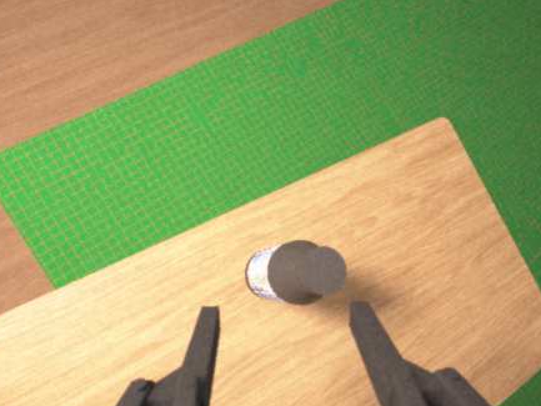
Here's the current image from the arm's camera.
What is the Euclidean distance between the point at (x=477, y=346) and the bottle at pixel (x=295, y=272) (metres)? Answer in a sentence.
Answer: The 3D distance between the point at (x=477, y=346) and the bottle at pixel (x=295, y=272) comes to 0.283 m.
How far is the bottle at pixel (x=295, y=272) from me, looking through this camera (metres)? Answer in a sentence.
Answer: The distance between the lens and the bottle at pixel (x=295, y=272) is 0.234 m.
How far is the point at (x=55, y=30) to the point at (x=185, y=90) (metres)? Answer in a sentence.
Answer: The point at (x=185, y=90) lies at a distance from the point at (x=55, y=30) of about 0.820 m.
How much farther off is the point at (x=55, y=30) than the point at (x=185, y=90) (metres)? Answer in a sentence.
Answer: Taking the point at (x=185, y=90) as the reference, the point at (x=55, y=30) is farther away by 0.579 m.
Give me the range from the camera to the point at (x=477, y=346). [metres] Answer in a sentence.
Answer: The camera is separated from the point at (x=477, y=346) by 0.395 m.
